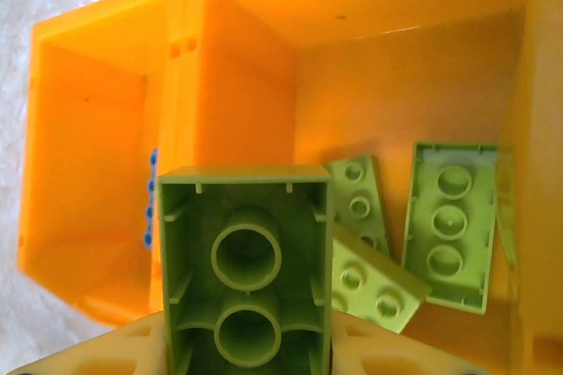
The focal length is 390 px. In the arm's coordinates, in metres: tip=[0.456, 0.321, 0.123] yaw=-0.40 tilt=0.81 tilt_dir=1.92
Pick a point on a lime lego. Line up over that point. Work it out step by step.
Lime lego: at (246, 291)
Going straight down, the gripper lands at: (250, 333)
Gap right in the image: about 0.010 m
Gap up in the image: about 0.013 m
Image right, in the arm's axes = (cos(yaw), sin(yaw)) = (cos(-0.40), sin(-0.40)) = (0.921, -0.389)
Image up, in the arm's axes = (-sin(yaw), cos(yaw)) = (0.389, 0.921)
Move = gap right * image right + gap up * image up = 0.010 * (0.921, -0.389) + 0.013 * (0.389, 0.921) = (0.014, 0.008) m
New position = tip + move = (0.456, 0.321) + (0.014, 0.008) = (0.470, 0.329) m
Length of the move = sqrt(0.014^2 + 0.008^2) = 0.016 m
Already lined up (within 0.02 m)? 0.016 < 0.02, so yes
